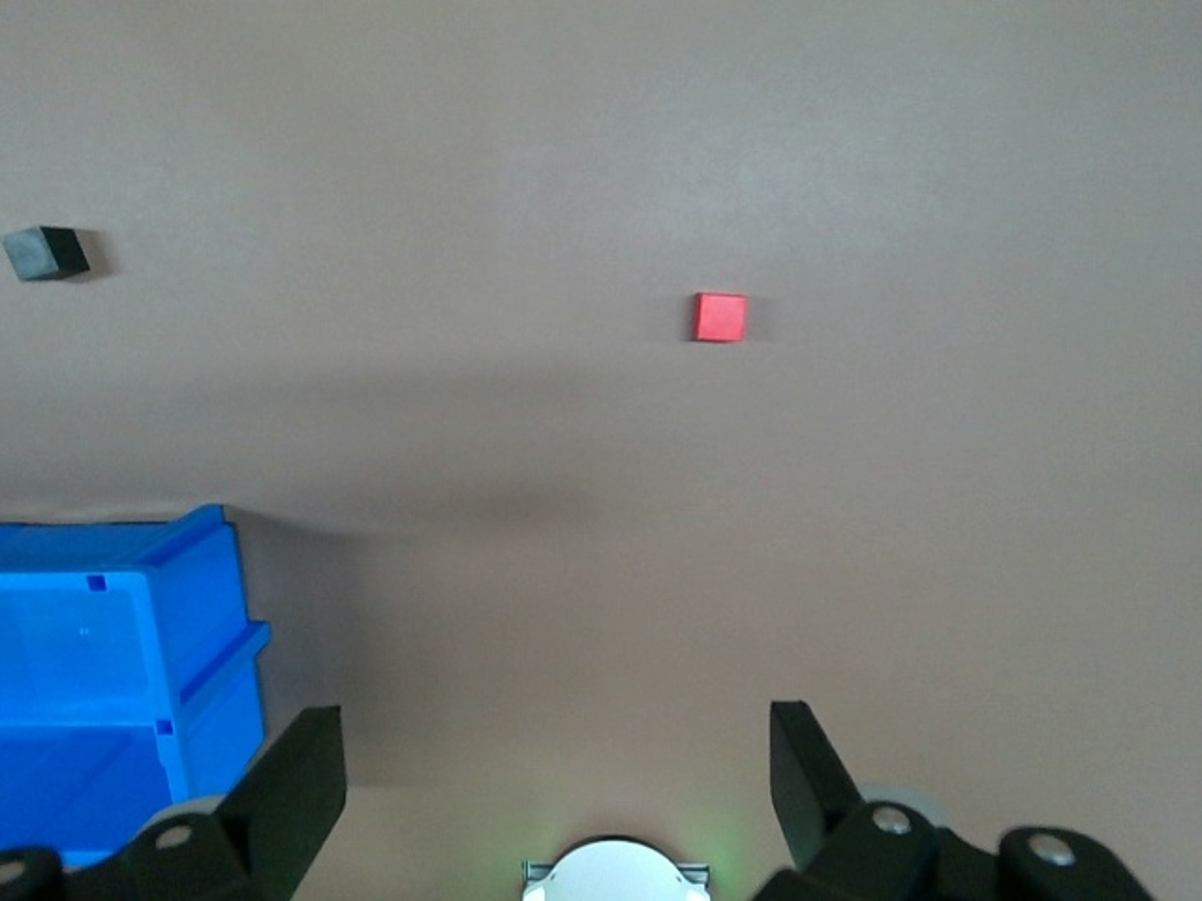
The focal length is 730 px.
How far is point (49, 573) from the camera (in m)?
0.511
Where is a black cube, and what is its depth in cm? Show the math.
Pixel: (44, 254)
Edges: (39, 228), (52, 279)
Size in pixels = √((52 − 39)² + (279 − 228)²) = 53 px
Physical size ≈ 3.8 cm
Depth = focal length × physical size ÷ size in pixels = 730 × 3.8 ÷ 53 = 52.3 cm
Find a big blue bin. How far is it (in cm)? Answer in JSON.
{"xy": [132, 708], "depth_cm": 69.5}
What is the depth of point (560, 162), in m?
0.562
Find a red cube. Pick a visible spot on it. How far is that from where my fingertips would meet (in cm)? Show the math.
Where the fingertips would meet: pixel (557, 717), depth ≈ 16.4 cm
Red cube: pixel (720, 310), depth ≈ 56.3 cm
Forward = object depth − fingertip depth = 56.3 − 16.4 = 39.9 cm
Right of the fingertips ≈ 10.0 cm
Down from the fingertips ≈ -17.0 cm
Distance = √(forward² + right² + down²) = √(39.9² + 10.0² + (-17.0)²) = 44.5 cm
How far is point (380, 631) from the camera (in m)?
0.673
